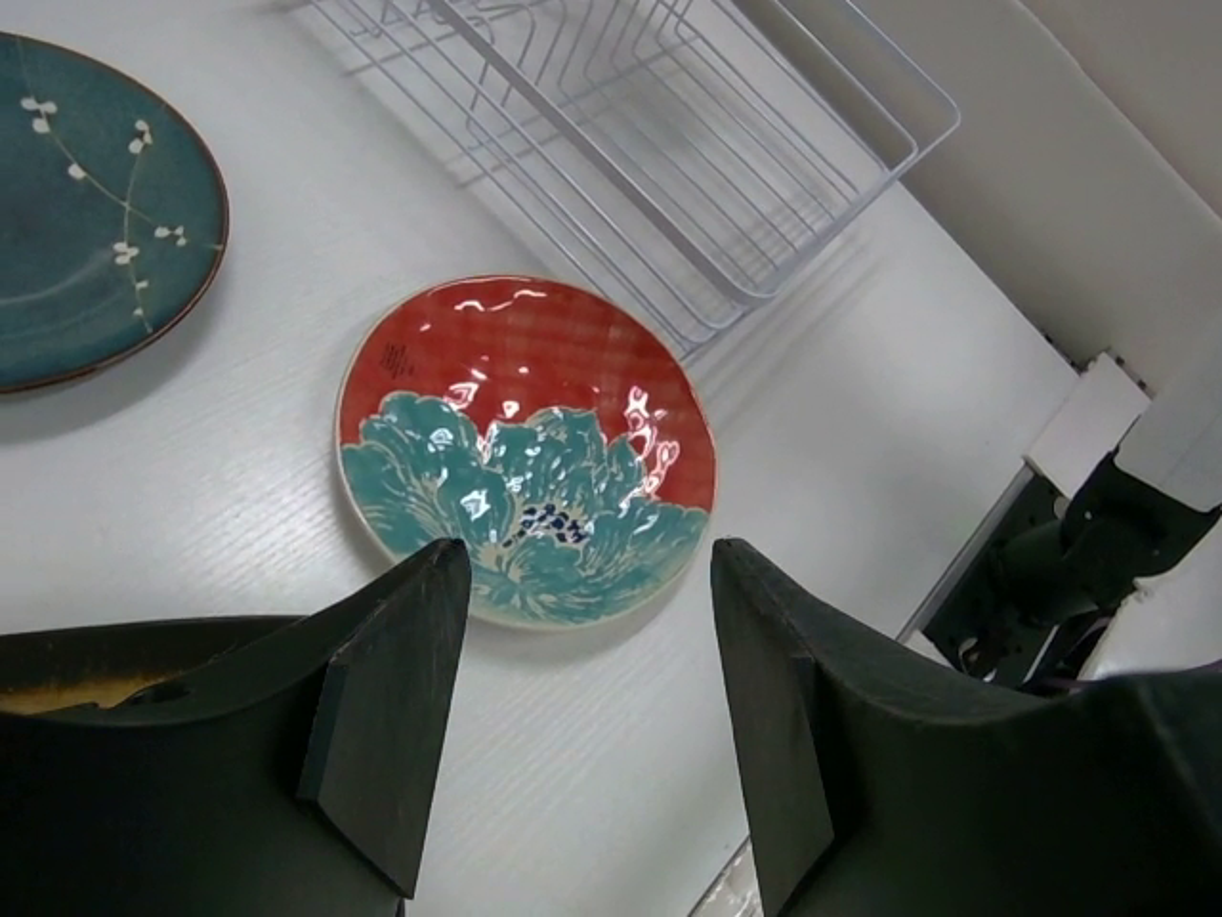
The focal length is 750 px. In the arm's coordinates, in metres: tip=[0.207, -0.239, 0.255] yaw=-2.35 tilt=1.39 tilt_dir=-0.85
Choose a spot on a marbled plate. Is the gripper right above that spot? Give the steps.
Marbled plate: pixel (516, 421)
Where the gripper would land: (425, 730)
Offset right in the image ≈ 0.033 m
Offset up in the image ≈ 0.170 m
Image right, in the arm's axes = (cos(yaw), sin(yaw)) = (cos(-2.35), sin(-2.35)) = (-0.703, -0.711)
Image up, in the arm's axes = (-sin(yaw), cos(yaw)) = (0.711, -0.703)
Move = offset right × image right + offset up × image up = 0.033 × (-0.703, -0.711) + 0.170 × (0.711, -0.703) = (0.098, -0.143) m
Target = tip + move = (0.207, -0.239) + (0.098, -0.143) = (0.305, -0.382) m
Length of the move = √(0.098² + (-0.143)²) = 0.173 m
Lined up (within 0.02 m)? 0.173 ≥ 0.02, so no
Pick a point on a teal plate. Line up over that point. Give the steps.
Teal plate: pixel (111, 190)
Where the gripper would land: (425, 730)
Offset right in the image ≈ -0.196 m
Offset up in the image ≈ 0.261 m
Image right, in the arm's axes = (cos(yaw), sin(yaw)) = (cos(-2.35), sin(-2.35)) = (-0.703, -0.711)
Image up, in the arm's axes = (-sin(yaw), cos(yaw)) = (0.711, -0.703)
Move = offset right × image right + offset up × image up = -0.196 × (-0.703, -0.711) + 0.261 × (0.711, -0.703) = (0.323, -0.044) m
Target = tip + move = (0.207, -0.239) + (0.323, -0.044) = (0.530, -0.283) m
Length of the move = √(0.323² + (-0.044)²) = 0.326 m
Already lined up (within 0.02 m)? 0.326 ≥ 0.02, so no
